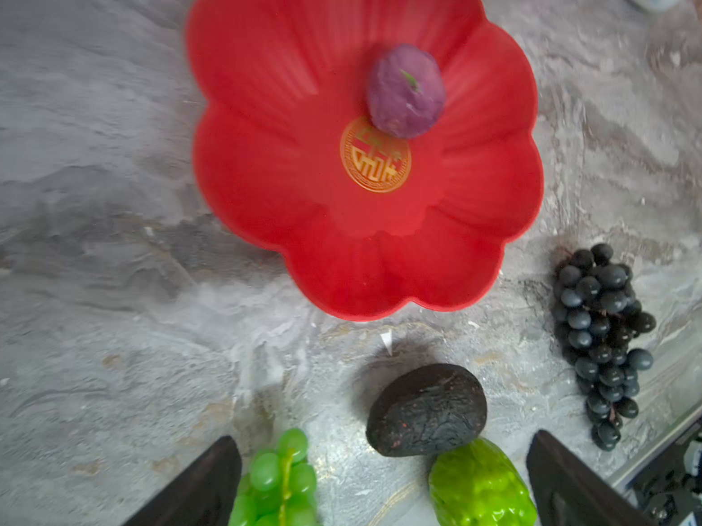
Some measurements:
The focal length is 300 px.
Input: After a 0.4 m push forward along its pointing axis, is the end effector still shy of the small round purple fruit? True or false?
Output: false
Input: How do I reposition the tool tip sideways and up or down so it's aimed at the small round purple fruit? Measure in m.
Output: Lining the jaws up with the small round purple fruit requires a translation of 0.014 m right and 0.103 m up.
Input: which direction should the robot hand go, and how much, to face the red petal-rimmed fruit bowl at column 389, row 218 straight on
Measure in m.
Output: The alignment correction needed for the red petal-rimmed fruit bowl in the gripper frame is 0.005 m right and 0.015 m up.
Input: to point at the gold emblem how must the gripper move in left right and up down
Measure in m.
Output: The in-plane displacement between the gripper axis and the gold emblem amounts to 0.007 m left and 0.059 m up.
